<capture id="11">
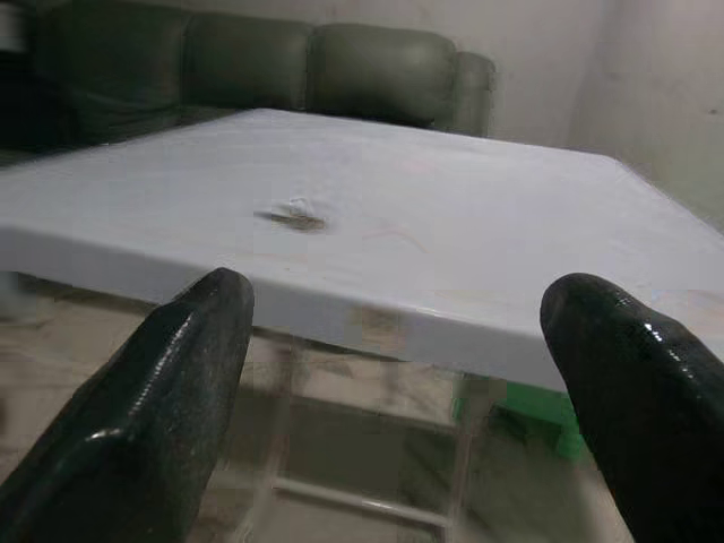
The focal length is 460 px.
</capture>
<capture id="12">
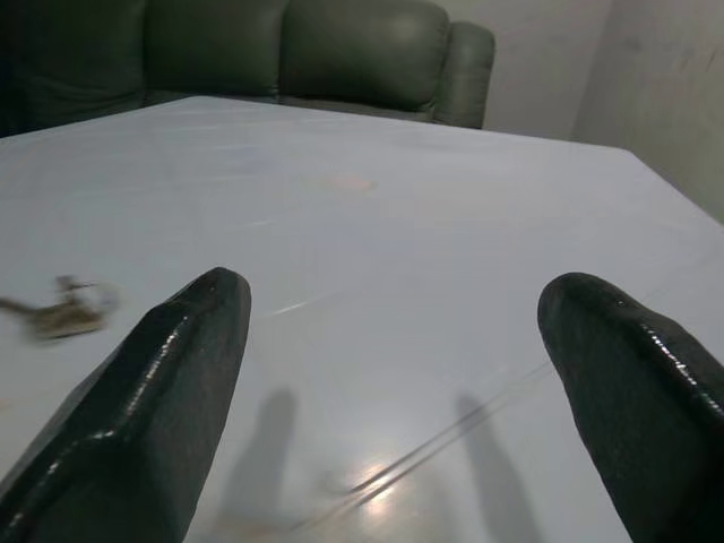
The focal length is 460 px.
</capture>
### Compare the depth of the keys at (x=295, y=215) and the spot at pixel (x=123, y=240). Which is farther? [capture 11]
The keys at (x=295, y=215).

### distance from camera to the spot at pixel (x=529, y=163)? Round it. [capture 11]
30in.

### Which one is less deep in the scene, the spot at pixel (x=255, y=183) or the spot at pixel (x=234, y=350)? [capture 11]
The spot at pixel (x=234, y=350).

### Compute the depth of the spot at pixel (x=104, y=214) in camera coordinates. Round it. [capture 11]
15in.

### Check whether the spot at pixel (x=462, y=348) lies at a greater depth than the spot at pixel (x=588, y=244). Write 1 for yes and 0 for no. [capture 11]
0

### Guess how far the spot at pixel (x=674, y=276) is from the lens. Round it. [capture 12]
14in.

